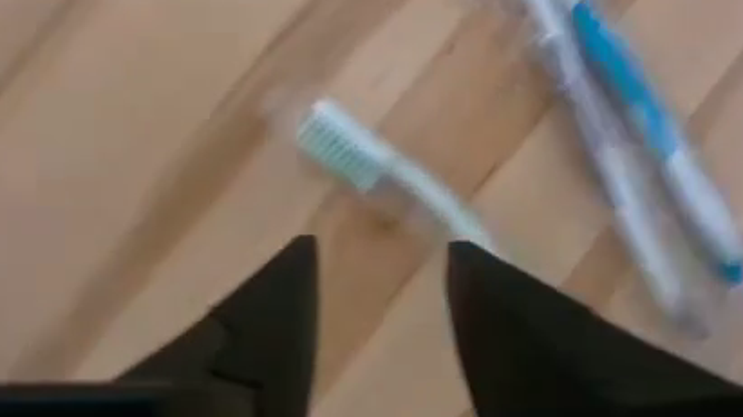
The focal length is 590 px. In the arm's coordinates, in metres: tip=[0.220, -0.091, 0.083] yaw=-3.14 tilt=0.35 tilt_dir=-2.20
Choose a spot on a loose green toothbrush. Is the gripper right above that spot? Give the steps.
Loose green toothbrush: at (353, 159)
Spot straight below the gripper: (297, 193)
Offset right in the picture ≈ 0.021 m
Offset up in the picture ≈ 0.012 m
Picture right, in the arm's axes = (cos(yaw), sin(yaw)) = (cos(-3.14), sin(-3.14)) = (-1.000, -0.002)
Picture up, in the arm's axes = (-sin(yaw), cos(yaw)) = (0.002, -1.000)
Move = offset right × picture right + offset up × picture up = 0.021 × (-1.000, -0.002) + 0.012 × (0.002, -1.000) = (-0.021, -0.012) m
Target = tip + move = (0.220, -0.091) + (-0.021, -0.012) = (0.199, -0.103) m
Distance to move = √((-0.021)² + (-0.012)²) = 0.024 m
Lined up (within 0.02 m)? 0.024 ≥ 0.02, so no
